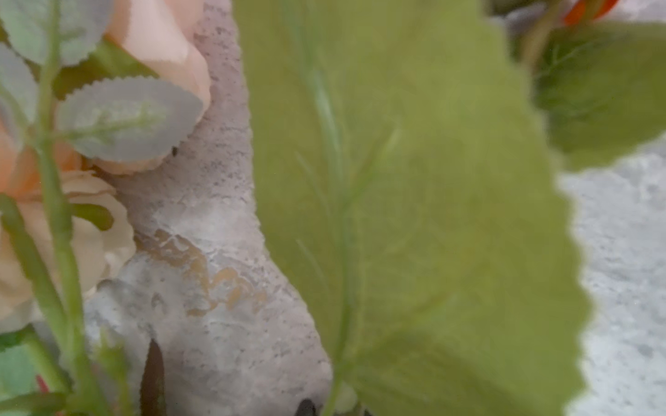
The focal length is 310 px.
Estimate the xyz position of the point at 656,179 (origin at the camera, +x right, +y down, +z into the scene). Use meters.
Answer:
(0.097, -0.008, 0.094)

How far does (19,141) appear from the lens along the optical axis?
0.078 m

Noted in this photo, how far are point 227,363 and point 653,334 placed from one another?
0.130 m

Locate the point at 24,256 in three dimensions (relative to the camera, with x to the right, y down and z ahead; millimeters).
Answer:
(-79, 12, 78)

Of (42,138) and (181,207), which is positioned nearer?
(42,138)

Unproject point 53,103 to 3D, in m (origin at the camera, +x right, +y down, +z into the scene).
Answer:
(-0.067, -0.023, 0.077)

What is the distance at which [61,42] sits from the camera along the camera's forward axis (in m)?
0.076

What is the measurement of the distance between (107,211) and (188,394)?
60 mm

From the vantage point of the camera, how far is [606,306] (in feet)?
0.296

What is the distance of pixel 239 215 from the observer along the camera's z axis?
0.104m

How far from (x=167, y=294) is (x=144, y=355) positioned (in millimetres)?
21

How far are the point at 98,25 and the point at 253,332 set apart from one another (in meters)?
0.086

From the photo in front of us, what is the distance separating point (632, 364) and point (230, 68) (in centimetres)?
15.3

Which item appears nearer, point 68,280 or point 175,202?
point 68,280

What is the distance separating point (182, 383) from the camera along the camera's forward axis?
0.098m

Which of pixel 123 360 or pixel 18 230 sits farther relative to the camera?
pixel 123 360

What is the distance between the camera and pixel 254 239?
102 mm

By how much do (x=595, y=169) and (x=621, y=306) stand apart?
0.129 feet

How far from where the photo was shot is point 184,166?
10.8 centimetres

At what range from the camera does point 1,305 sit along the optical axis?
0.074 metres

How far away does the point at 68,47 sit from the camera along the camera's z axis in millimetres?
77
